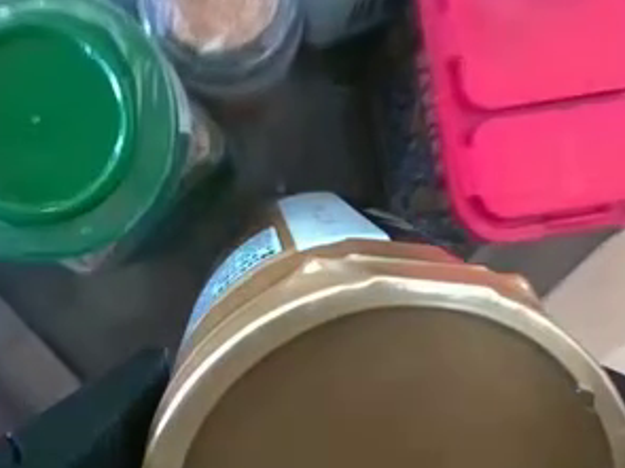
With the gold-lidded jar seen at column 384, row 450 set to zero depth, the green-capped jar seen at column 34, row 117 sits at three centimetres.
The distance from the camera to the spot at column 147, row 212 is eleven centimetres.
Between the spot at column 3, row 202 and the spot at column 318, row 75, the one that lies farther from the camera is the spot at column 318, row 75.
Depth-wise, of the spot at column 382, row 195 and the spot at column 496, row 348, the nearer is the spot at column 496, row 348.
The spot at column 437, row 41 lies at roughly fourteen centimetres from the camera.
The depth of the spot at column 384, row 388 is eight centimetres.
